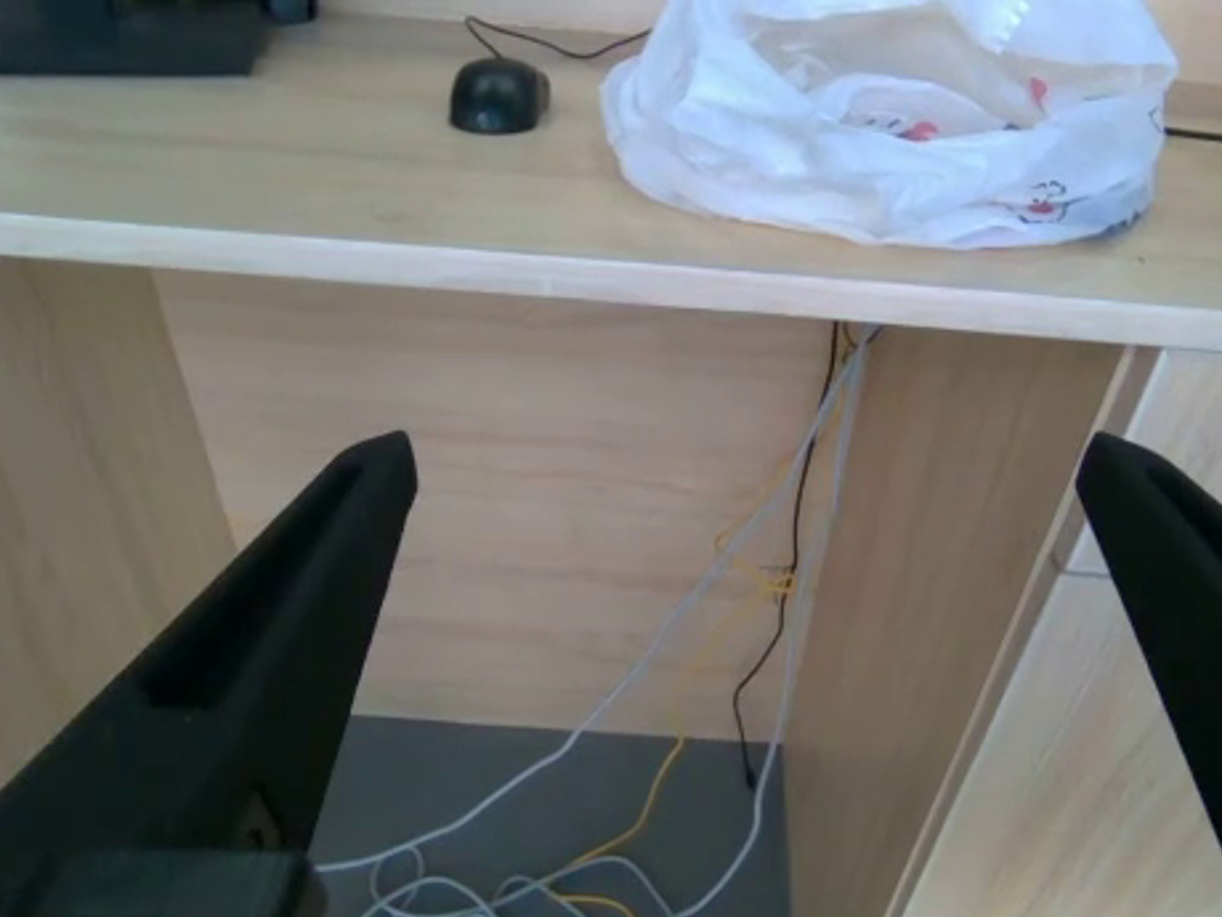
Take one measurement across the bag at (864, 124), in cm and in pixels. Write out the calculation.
Physical size ≈ 30.4 cm
Endpoints: (604, 124), (1162, 124)
Size in the image = 1162 − 604 = 558 px
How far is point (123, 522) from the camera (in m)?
0.924
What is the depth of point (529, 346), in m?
0.949
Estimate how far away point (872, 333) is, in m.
0.872
